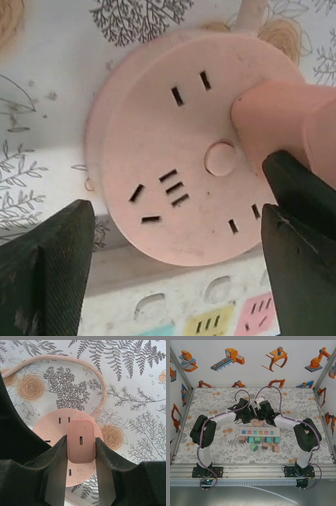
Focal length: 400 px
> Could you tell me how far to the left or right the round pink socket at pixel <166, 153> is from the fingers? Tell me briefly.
About 0.4cm to the left.
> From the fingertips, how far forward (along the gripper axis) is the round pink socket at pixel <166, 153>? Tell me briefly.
2.1cm ahead.
